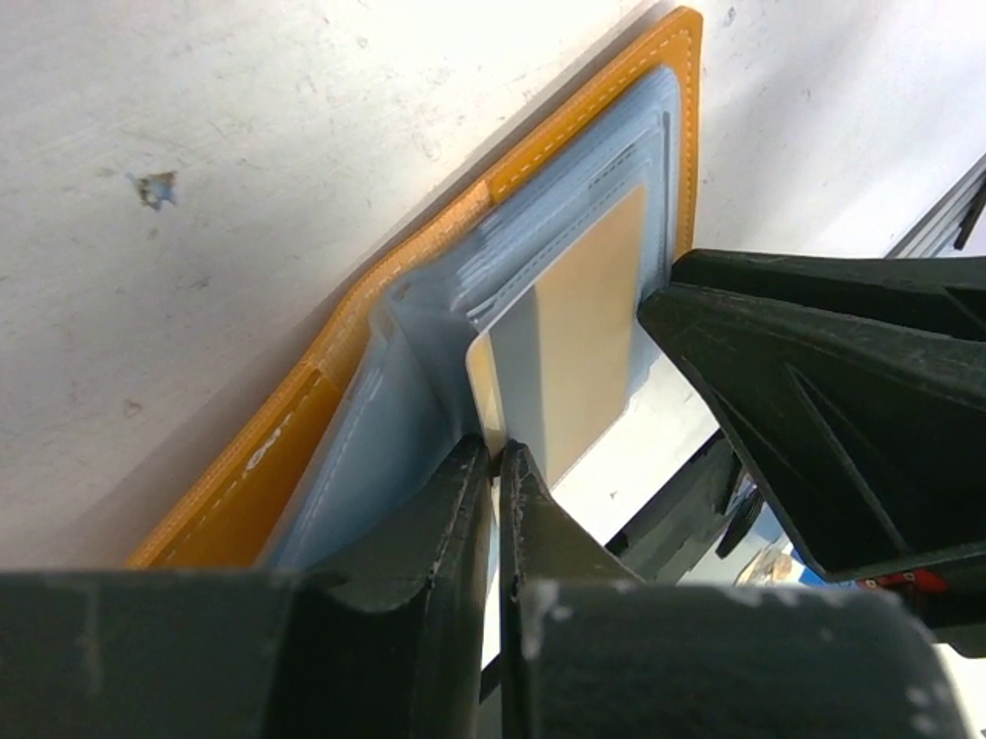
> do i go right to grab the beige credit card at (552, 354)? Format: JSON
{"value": true}
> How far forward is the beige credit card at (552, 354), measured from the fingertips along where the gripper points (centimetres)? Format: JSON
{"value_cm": 1.7}
